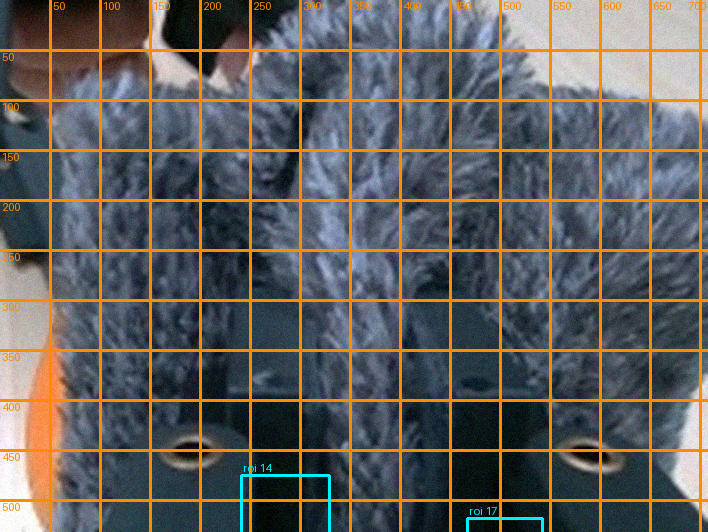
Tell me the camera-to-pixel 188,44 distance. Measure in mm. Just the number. 213
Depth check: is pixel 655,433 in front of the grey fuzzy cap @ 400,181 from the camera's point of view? No.
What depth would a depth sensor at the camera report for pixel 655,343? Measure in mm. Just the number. 101
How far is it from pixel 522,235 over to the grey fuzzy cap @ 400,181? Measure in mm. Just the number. 19
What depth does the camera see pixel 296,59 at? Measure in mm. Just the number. 86
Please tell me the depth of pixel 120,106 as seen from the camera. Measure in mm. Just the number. 84
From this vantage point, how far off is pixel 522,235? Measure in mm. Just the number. 96
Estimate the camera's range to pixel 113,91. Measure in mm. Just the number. 86
